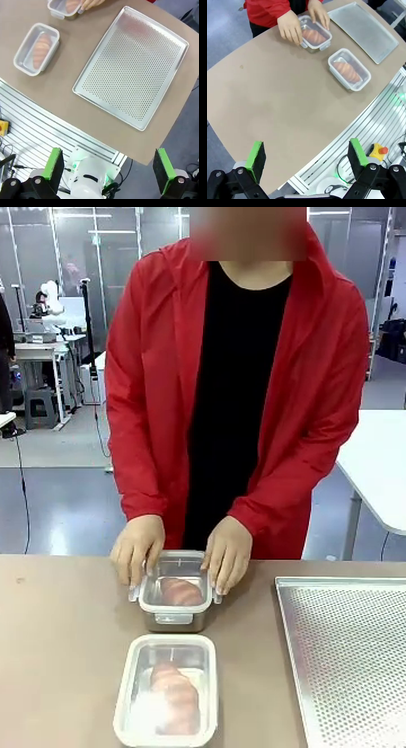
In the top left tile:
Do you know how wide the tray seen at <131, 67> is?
approx. 12.3 inches
